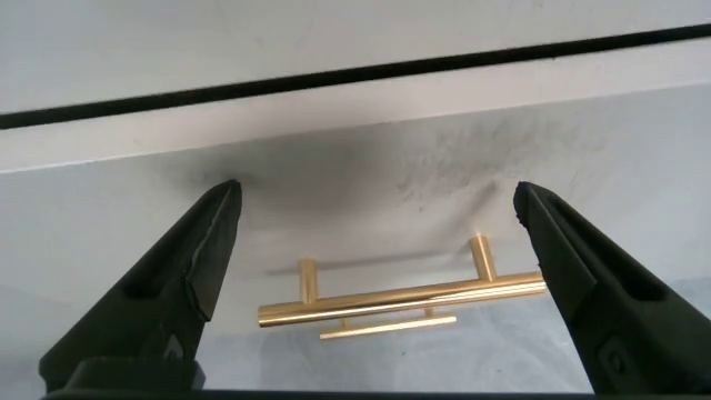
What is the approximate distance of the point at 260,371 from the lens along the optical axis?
2.027 ft

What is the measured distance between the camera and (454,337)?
600mm

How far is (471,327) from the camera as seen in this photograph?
1.981 feet

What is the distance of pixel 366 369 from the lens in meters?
0.597

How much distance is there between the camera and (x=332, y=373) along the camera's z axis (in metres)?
0.603

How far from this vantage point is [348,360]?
608mm

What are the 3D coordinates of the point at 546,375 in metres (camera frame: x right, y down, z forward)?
(0.298, 0.271, 0.562)

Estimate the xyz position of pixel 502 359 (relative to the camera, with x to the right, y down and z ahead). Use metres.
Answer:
(0.237, 0.253, 0.578)

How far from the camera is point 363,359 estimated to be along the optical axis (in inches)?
23.79

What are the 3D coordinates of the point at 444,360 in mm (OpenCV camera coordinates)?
(147, 259, 587)

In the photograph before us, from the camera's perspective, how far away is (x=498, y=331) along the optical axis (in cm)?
59.7

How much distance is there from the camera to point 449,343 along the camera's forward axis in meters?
0.597
